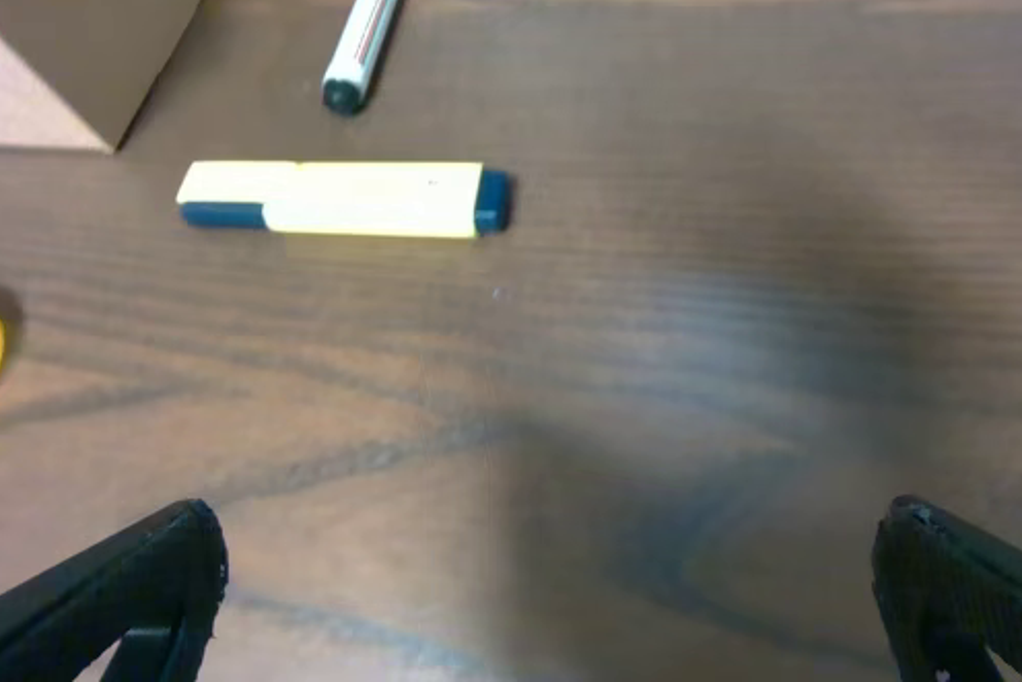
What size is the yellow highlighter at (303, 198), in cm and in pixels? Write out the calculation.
Actual size: about 11.8 cm
Opposite edges: (178, 197), (509, 201)
Size in pixels = sqrt((509 - 178)^2 + (201 - 197)^2) = 331 px
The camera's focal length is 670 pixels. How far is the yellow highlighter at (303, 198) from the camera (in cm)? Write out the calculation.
Distance = focal length * actual size / size in pixels = 670 * 11.8 / 331 = 23.9 cm
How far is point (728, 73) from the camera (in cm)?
25.1
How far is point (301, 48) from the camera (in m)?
0.284
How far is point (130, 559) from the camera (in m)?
0.076
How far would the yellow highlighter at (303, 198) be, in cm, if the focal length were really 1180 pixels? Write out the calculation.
Distance = focal length * actual size / size in pixels = 1180 * 11.8 / 331 = 42.1 cm
